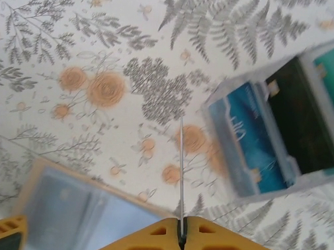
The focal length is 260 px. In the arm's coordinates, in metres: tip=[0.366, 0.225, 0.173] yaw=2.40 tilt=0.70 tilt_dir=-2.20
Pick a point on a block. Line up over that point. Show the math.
Block: pixel (293, 130)
Where the gripper would land: (198, 210)
Offset right in the picture ~ 0.078 m
Offset up in the picture ~ 0.062 m
Picture right, in the arm's axes = (cos(yaw), sin(yaw)) = (cos(2.40), sin(2.40)) = (-0.737, 0.675)
Picture up, in the arm's axes = (-sin(yaw), cos(yaw)) = (-0.675, -0.737)
Move = offset right * picture right + offset up * picture up = 0.078 * (-0.737, 0.675) + 0.062 * (-0.675, -0.737) = (-0.099, 0.007) m
New position = tip + move = (0.366, 0.225) + (-0.099, 0.007) = (0.267, 0.232) m
Distance to move = sqrt((-0.099)**2 + 0.007**2) = 0.099 m
Lined up to begin with (within 0.02 m)? 0.099 >= 0.02, so no
